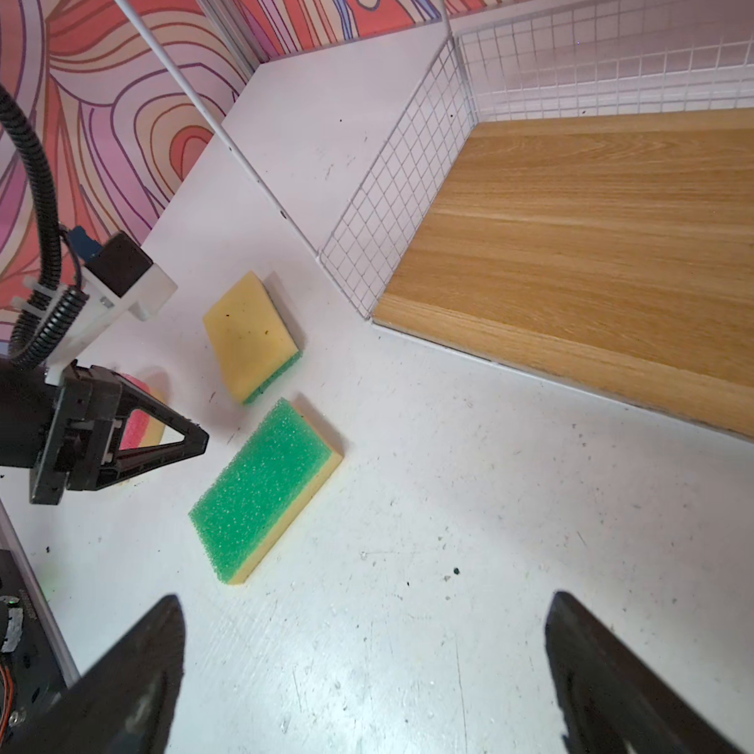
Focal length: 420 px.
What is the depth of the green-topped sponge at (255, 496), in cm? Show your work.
True span ≈ 11.6 cm
Endpoints: (208, 555), (312, 428)
Apparent span = √((312 − 208)² + (555 − 428)²) = 164 px
Distance = focal length × true span / apparent span = 420 × 11.6 / 164 = 29.7 cm
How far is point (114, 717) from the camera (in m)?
0.069
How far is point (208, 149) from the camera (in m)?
0.657
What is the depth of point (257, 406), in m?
0.377
